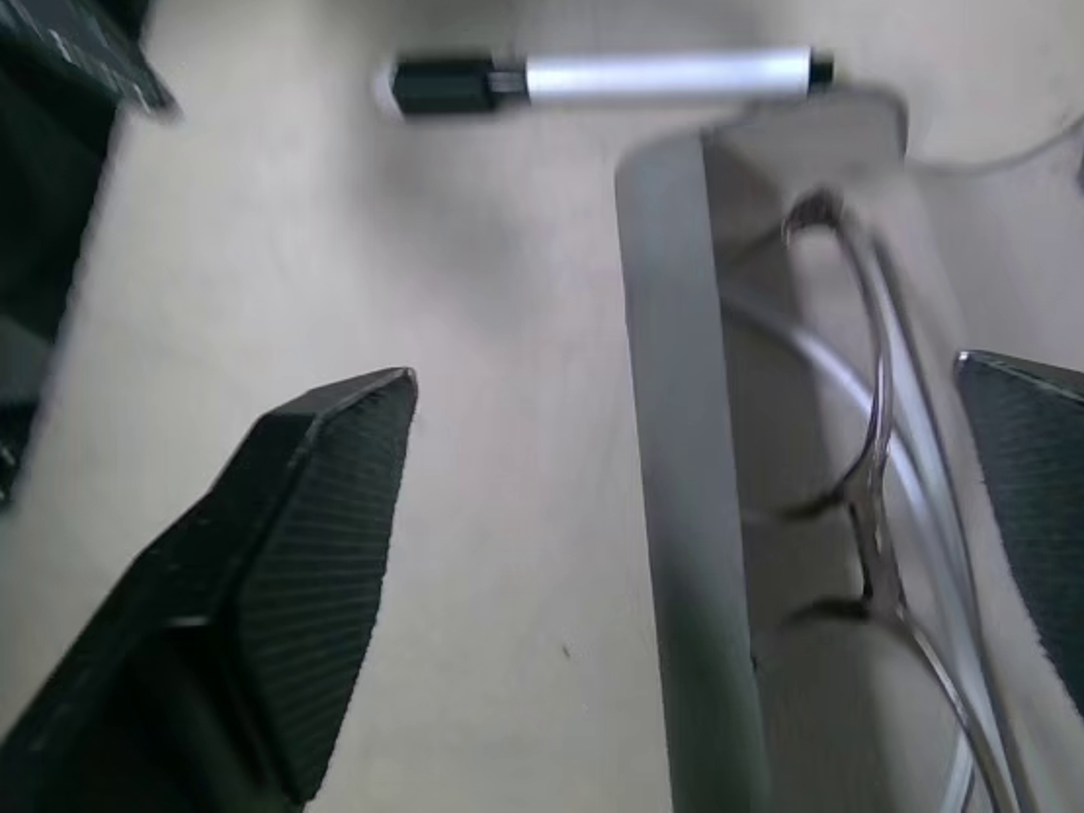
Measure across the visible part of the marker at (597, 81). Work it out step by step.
Actual span ≈ 11.8 cm
Endpoints: (375, 88), (832, 74)
Span in the image = √((832 − 375)² + (88 − 74)²) = 457 px
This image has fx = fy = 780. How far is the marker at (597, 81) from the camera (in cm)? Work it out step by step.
Distance = focal length × actual span / span in the image = 780 × 11.8 / 457 = 20.1 cm
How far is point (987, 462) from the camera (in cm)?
9.5
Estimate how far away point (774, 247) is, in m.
0.149
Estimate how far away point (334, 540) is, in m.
0.074
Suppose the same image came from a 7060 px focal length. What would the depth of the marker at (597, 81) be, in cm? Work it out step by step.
Distance = focal length × actual span / span in the image = 7060 × 11.8 / 457 = 182.3 cm
